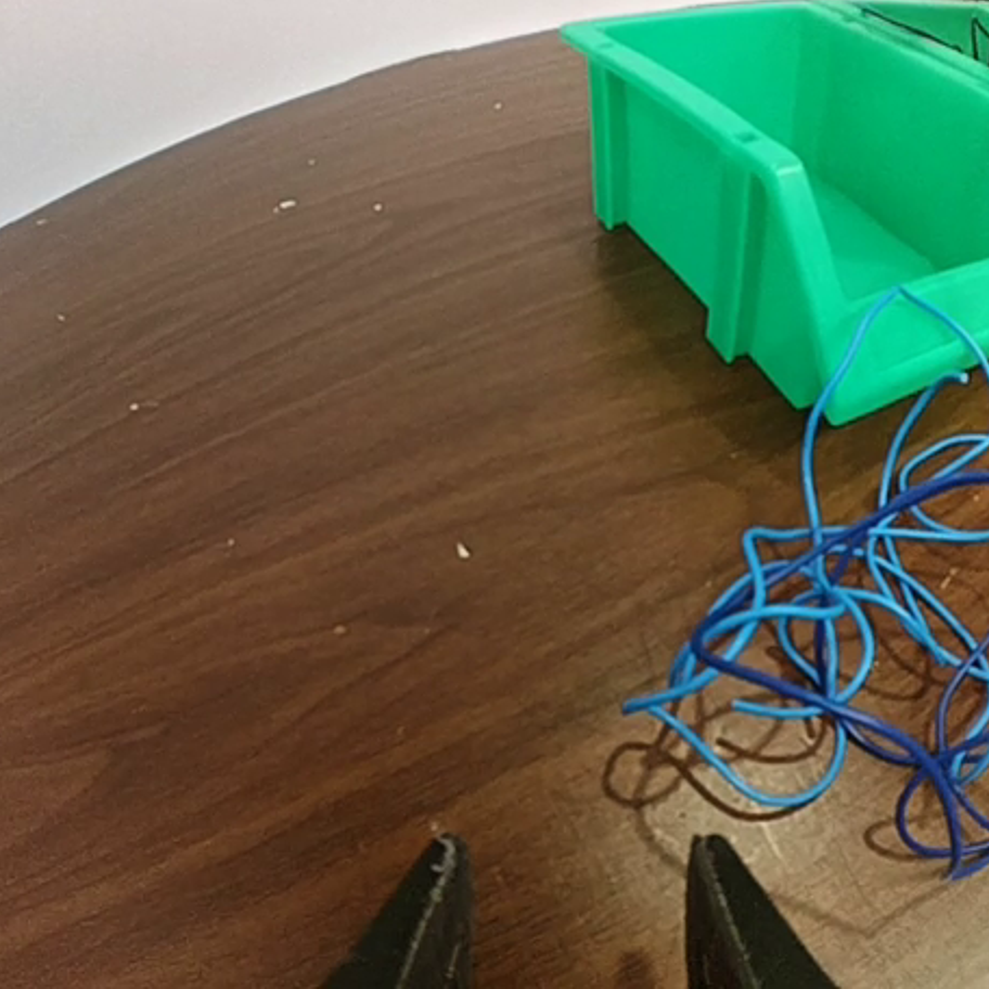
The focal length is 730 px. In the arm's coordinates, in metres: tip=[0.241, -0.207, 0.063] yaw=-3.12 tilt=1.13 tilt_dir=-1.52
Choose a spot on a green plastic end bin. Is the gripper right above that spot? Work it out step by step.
Green plastic end bin: at (979, 181)
Going straight down, the gripper lands at: (593, 914)
Gap right in the picture ~ 0.140 m
Gap up in the picture ~ 0.203 m
Picture right, in the arm's axes = (cos(yaw), sin(yaw)) = (cos(-3.12), sin(-3.12)) = (-1.000, -0.022)
Picture up, in the arm's axes = (-sin(yaw), cos(yaw)) = (0.022, -1.000)
Move = gap right * picture right + gap up * picture up = 0.140 * (-1.000, -0.022) + 0.203 * (0.022, -1.000) = (-0.136, -0.206) m
Target = tip + move = (0.241, -0.207) + (-0.136, -0.206) = (0.105, -0.413) m
Distance to move = sqrt((-0.136)**2 + (-0.206)**2) = 0.247 m
Lined up (within 0.02 m)? 0.247 >= 0.02, so no
